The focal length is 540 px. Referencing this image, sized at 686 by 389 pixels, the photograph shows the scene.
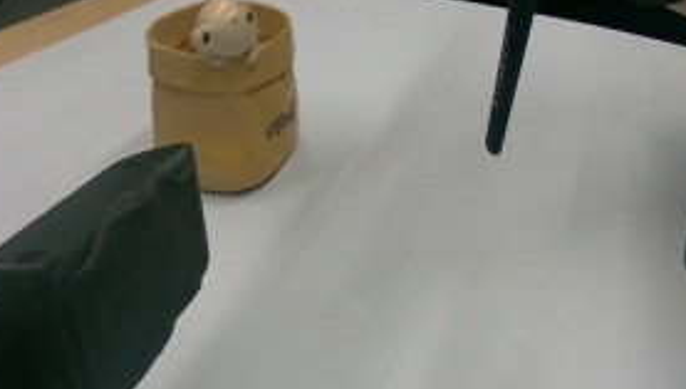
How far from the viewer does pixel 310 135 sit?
34.8 cm

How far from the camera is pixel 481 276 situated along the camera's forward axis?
252 millimetres

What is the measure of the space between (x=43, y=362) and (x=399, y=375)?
16.7 centimetres

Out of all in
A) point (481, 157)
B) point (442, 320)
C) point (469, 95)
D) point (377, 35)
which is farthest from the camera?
point (377, 35)

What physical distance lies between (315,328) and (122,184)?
0.538 ft

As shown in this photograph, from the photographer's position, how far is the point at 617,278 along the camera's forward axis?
25.0 centimetres

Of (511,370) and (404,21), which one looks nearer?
(511,370)

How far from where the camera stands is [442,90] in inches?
15.55

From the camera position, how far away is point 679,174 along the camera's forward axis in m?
0.31

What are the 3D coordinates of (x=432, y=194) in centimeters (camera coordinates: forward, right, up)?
(30.1, 5.1, 0.0)

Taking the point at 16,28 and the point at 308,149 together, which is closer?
the point at 308,149

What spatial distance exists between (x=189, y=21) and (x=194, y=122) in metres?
0.07

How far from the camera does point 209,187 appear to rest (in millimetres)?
297

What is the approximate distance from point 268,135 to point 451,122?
0.13m

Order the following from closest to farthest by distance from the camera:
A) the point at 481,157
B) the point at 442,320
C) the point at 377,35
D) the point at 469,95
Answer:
the point at 442,320
the point at 481,157
the point at 469,95
the point at 377,35

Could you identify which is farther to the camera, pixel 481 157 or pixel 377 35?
pixel 377 35

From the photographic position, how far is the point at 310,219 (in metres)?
0.29

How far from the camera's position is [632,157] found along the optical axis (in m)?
0.33

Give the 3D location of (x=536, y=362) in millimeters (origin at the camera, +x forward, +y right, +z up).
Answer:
(215, 80, -70)

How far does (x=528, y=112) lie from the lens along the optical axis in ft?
1.22

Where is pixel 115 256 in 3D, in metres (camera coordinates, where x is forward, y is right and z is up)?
(0.072, -0.029, -0.008)

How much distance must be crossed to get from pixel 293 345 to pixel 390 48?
0.30m

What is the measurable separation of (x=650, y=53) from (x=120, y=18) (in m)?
0.47
